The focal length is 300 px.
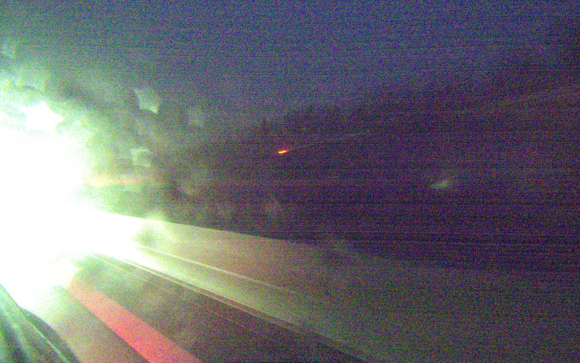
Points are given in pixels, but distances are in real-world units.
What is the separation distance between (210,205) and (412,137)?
2725cm

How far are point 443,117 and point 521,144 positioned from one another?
987 cm

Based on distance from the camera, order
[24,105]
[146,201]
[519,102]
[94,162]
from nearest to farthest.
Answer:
[24,105], [146,201], [519,102], [94,162]

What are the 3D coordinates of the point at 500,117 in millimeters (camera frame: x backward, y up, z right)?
(-26896, 5442, 19143)

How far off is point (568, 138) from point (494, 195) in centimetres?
2418

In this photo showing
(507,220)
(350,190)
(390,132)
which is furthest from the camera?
(390,132)

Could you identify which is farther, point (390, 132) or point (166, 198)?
point (390, 132)

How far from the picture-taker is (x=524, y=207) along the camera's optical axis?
298 cm

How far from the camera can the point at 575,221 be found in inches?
95.6

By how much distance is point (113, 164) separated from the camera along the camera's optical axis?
129 feet

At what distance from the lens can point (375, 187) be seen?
4.35 meters

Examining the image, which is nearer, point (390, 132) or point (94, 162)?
point (390, 132)

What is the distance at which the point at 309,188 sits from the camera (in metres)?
5.03

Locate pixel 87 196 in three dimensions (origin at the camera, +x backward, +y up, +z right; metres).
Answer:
(-11.00, -0.56, -7.23)

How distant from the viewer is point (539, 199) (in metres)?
3.03

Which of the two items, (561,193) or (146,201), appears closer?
(561,193)

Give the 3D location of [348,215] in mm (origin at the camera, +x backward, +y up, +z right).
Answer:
(-3921, -442, 815)

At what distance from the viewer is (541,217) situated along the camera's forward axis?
286cm

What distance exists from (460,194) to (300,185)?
8.39ft

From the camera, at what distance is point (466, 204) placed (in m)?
3.32

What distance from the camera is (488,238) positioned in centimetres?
261

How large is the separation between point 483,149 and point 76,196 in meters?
26.1

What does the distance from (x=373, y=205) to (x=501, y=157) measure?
22.8 meters
